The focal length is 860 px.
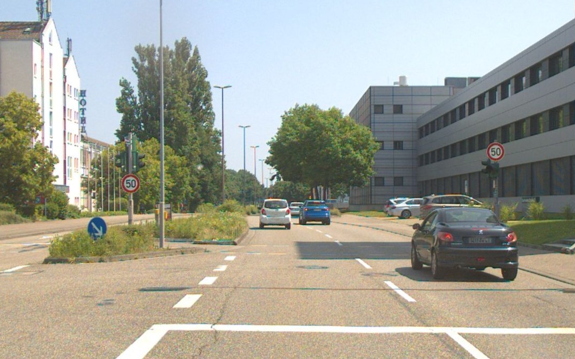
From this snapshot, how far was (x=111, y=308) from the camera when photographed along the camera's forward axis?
12.1 m

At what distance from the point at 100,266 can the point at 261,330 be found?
10747 millimetres

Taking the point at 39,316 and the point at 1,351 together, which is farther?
the point at 39,316

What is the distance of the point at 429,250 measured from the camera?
1763 centimetres

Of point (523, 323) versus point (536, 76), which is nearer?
point (523, 323)

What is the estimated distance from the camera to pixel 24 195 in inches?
2388

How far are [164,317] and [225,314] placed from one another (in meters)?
0.83

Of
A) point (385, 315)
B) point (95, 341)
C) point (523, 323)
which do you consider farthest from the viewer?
point (385, 315)

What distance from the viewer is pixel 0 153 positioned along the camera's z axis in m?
60.2

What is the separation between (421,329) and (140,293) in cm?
554

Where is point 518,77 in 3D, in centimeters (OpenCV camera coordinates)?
(1728, -726, 6377)

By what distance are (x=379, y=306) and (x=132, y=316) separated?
3592 millimetres

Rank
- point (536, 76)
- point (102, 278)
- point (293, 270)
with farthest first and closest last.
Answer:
point (536, 76) → point (293, 270) → point (102, 278)

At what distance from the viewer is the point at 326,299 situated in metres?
13.2

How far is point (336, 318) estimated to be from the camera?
36.7ft

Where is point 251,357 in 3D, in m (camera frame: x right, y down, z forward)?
(-0.36, 1.65, 8.32)

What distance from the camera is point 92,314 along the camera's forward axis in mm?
11514

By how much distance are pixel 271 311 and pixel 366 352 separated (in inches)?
132

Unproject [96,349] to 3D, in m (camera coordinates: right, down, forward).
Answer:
(-1.94, 1.65, 8.75)

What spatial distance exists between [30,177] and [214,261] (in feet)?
140

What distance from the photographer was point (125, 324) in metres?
10.5

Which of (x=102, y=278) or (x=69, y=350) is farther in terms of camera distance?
(x=102, y=278)

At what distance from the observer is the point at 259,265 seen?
2009cm
